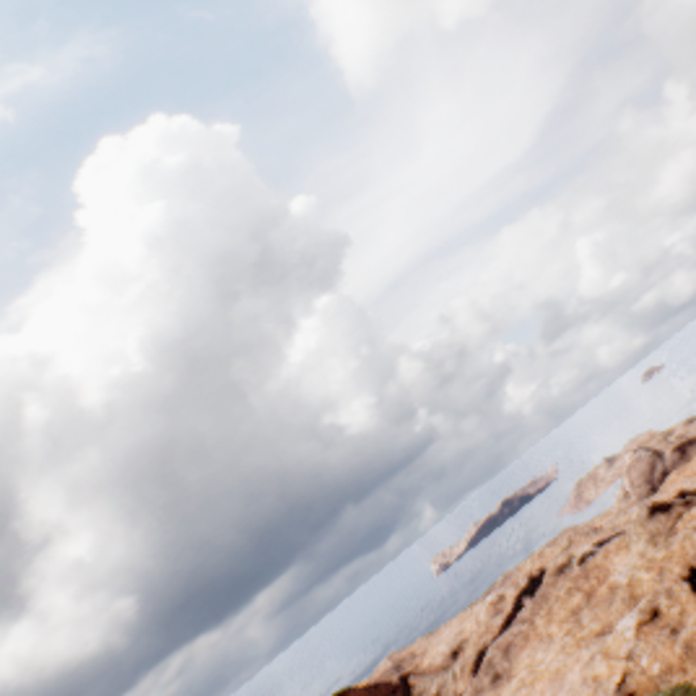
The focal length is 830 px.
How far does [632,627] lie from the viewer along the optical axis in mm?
48135

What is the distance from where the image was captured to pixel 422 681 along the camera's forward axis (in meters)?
84.5

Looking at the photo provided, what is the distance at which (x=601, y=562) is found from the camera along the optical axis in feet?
237

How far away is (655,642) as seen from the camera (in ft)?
150

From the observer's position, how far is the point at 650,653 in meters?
45.6

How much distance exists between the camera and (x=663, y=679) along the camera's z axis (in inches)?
1708

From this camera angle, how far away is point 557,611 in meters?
68.2

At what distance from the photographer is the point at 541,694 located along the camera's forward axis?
5116 cm

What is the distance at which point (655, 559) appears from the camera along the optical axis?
53896mm
